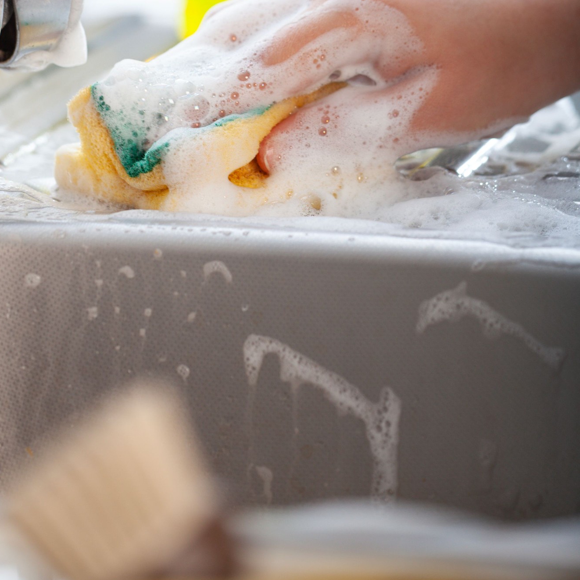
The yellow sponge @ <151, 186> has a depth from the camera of 0.726 m.
